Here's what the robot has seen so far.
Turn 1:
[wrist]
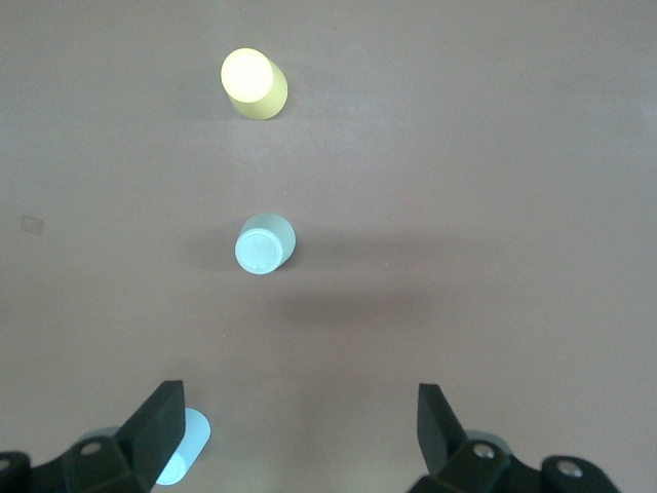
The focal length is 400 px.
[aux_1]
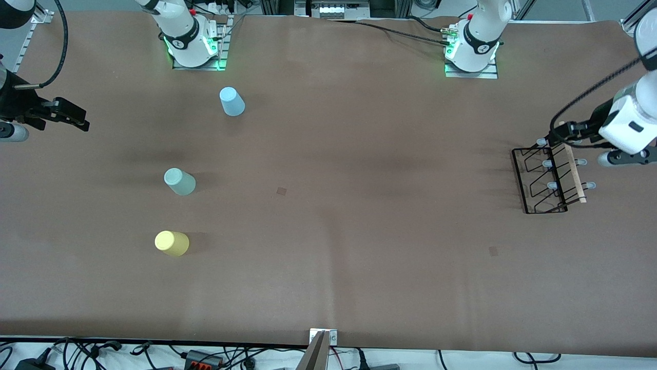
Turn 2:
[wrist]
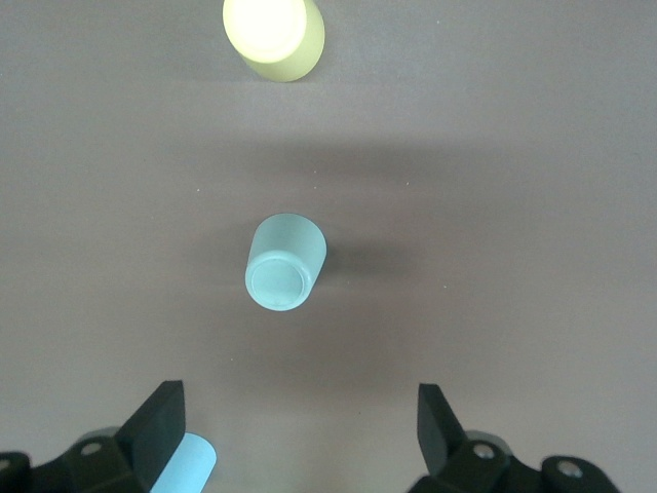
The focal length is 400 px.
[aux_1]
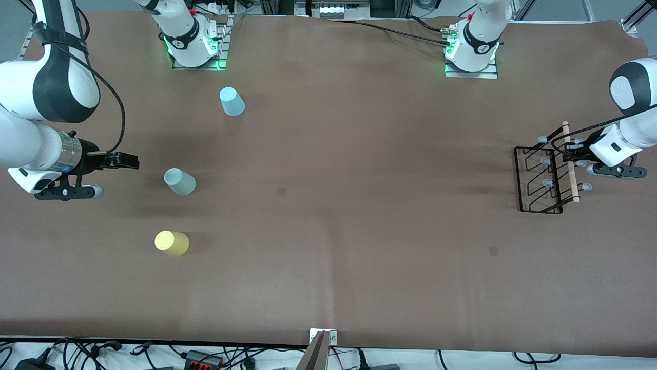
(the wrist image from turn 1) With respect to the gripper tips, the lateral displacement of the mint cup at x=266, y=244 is 62 millimeters left.
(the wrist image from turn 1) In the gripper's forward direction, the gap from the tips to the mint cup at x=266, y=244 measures 310 millimeters.
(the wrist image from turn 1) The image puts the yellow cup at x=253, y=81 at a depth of 432 millimeters.
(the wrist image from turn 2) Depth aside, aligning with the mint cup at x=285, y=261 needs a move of 25 millimeters left and 30 millimeters up.
